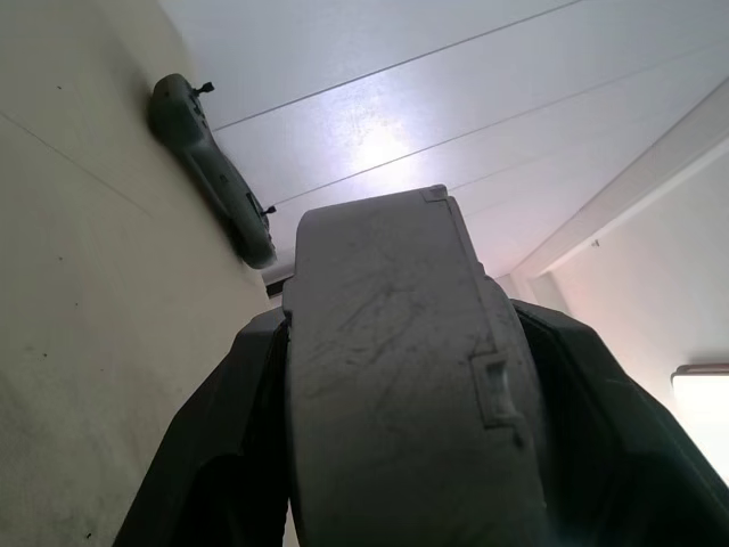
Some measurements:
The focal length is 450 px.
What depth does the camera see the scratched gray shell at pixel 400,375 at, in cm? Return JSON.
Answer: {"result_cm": 6.8}
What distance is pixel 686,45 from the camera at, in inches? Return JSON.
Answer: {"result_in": 38.6}
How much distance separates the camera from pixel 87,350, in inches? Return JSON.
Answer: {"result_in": 7.0}
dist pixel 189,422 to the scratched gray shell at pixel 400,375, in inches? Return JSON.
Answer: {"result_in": 1.2}
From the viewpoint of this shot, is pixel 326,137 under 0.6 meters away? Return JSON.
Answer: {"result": false}
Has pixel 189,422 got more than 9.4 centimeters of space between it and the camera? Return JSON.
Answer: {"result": false}
